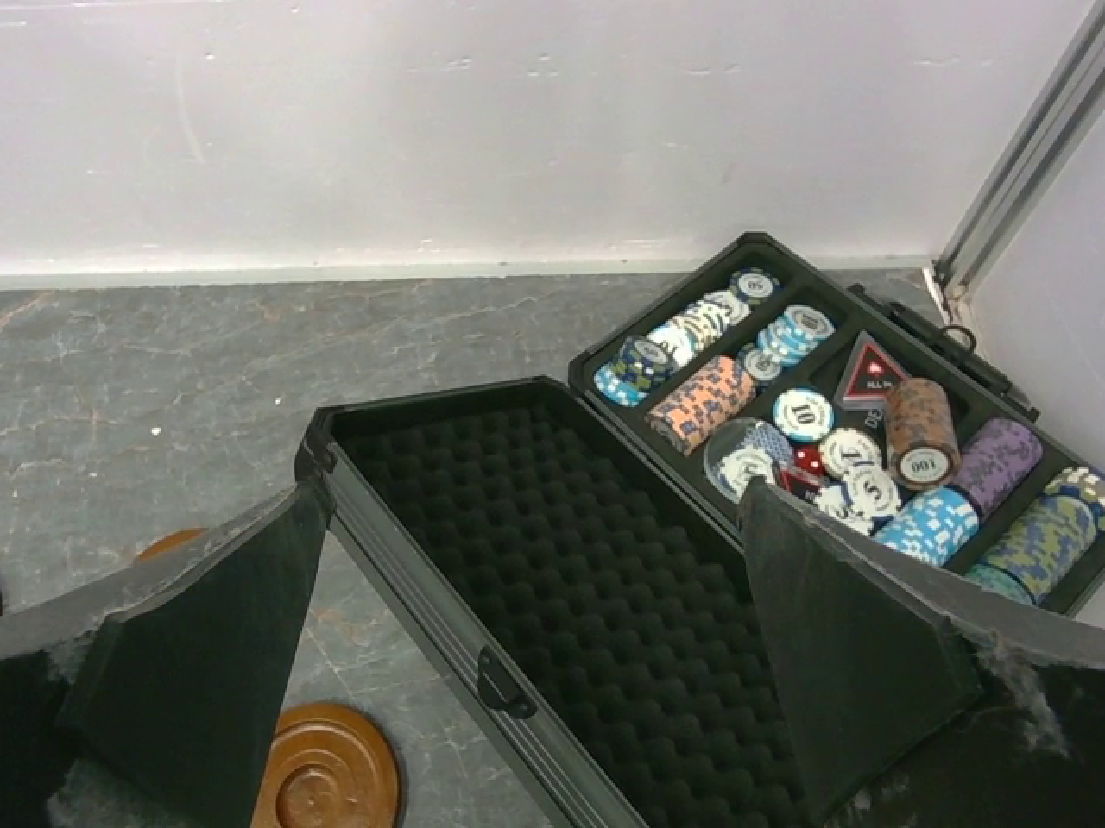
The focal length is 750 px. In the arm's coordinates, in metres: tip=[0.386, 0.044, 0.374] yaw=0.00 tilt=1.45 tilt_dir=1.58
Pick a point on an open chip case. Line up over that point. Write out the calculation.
Open chip case: pixel (568, 570)
Going straight down, the gripper lands at: (561, 707)
Error right in the image ≈ 0.004 m
Error up in the image ≈ 0.080 m
Image right, in the arm's axes = (cos(yaw), sin(yaw)) = (cos(0.00), sin(0.00)) = (1.000, 0.000)
Image up, in the arm's axes = (-sin(yaw), cos(yaw)) = (0.000, 1.000)
Move = error right · image right + error up · image up = 0.004 · (1.000, 0.000) + 0.080 · (0.000, 1.000) = (0.004, 0.080) m
Target = tip + move = (0.386, 0.044) + (0.004, 0.080) = (0.390, 0.124) m
Length of the move = √(0.004² + 0.080²) = 0.080 m
Already lined up (within 0.02 m)? 0.080 ≥ 0.02, so no
